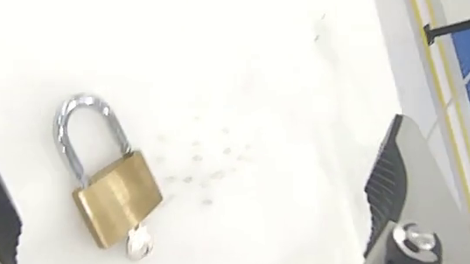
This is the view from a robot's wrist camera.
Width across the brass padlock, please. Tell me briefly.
About 1.7 inches.
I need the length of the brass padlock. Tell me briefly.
It's about 3.9 inches long.
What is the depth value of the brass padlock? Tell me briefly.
Roughly 8.5 inches from the viewpoint.
